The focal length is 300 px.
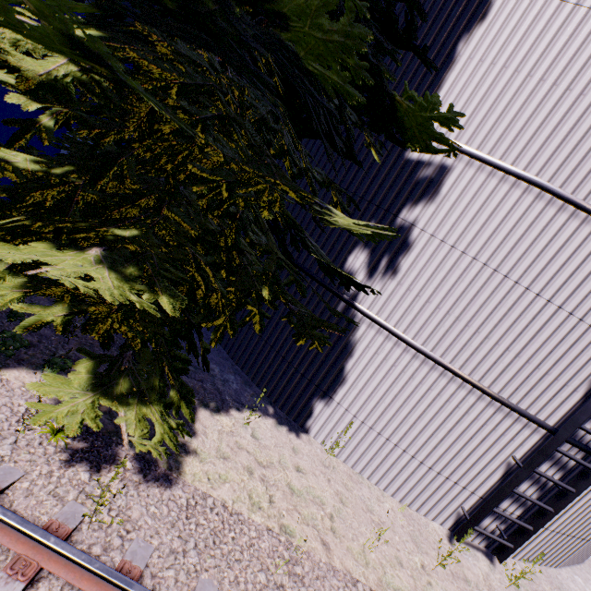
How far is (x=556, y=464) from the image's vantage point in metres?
5.29

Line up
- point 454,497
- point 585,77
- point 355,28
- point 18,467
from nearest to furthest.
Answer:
point 355,28
point 18,467
point 585,77
point 454,497

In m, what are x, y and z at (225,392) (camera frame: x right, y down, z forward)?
(-1.40, 1.95, 5.93)

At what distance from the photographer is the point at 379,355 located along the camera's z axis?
5.48 m

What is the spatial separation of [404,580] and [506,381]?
3434 millimetres

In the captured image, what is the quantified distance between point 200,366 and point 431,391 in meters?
4.55

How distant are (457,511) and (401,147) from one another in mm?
6887

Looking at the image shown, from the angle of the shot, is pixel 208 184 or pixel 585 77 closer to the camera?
pixel 208 184

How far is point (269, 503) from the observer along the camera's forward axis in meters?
4.34

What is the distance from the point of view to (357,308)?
18.1 ft

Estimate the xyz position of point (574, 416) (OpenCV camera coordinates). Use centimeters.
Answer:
(441, 192, 467)

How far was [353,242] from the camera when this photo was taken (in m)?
5.60

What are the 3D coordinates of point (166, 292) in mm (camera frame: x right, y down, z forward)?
(-1548, -39, 3551)

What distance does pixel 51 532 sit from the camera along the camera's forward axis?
2.69 m

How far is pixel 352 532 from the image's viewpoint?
464cm

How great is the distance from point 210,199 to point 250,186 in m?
0.57

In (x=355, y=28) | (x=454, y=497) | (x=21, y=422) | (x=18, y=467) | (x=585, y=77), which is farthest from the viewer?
(x=454, y=497)

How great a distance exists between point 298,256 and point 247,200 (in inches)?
110

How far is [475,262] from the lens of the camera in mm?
4812

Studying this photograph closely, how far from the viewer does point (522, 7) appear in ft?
14.4

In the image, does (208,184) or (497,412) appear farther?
(497,412)

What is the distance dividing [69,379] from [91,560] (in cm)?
175

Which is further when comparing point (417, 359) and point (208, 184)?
point (417, 359)
